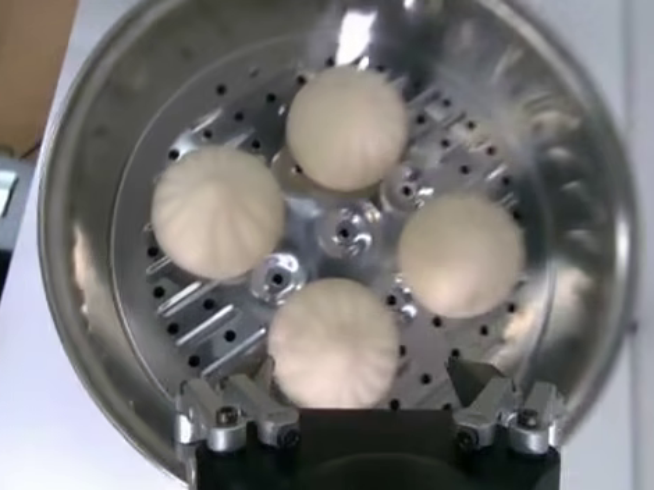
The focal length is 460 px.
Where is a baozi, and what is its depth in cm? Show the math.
Position in the image: (333, 343)
Edges: (269, 343), (400, 343)
Apparent size = 400 - 269 = 131 px
True size ≈ 7.1 cm
Depth = focal length * true size / apparent size = 460 * 7.1 / 131 = 24.9 cm
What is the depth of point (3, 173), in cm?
92.4
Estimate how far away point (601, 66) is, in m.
0.522
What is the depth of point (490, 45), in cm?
27.4
